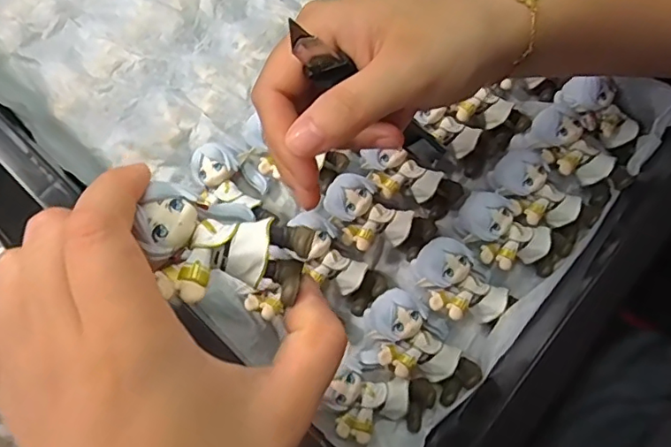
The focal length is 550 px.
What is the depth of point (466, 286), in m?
0.283
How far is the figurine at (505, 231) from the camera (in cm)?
30.7
